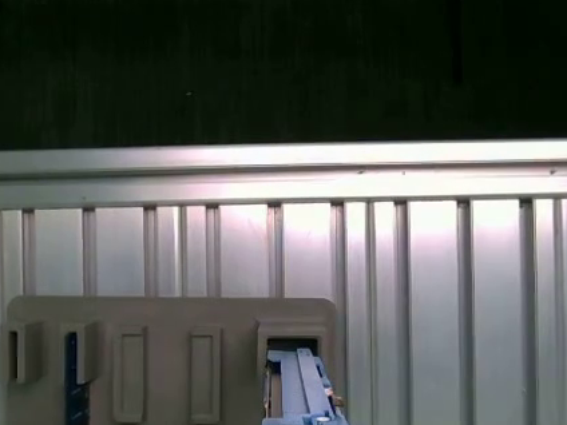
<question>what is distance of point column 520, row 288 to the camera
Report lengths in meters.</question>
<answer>Estimated at 0.333 meters.</answer>
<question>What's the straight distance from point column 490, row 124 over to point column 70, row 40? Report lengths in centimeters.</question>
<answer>Best guess: 93.1 centimeters.</answer>
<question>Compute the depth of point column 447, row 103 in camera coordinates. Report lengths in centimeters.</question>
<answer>Point column 447, row 103 sits about 116.3 centimeters away.</answer>
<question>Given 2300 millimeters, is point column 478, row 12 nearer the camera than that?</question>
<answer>Yes</answer>
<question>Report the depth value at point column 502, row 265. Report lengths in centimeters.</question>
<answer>It's roughly 33.5 centimeters from the lens.</answer>
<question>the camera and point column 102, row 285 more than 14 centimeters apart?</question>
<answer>Yes</answer>
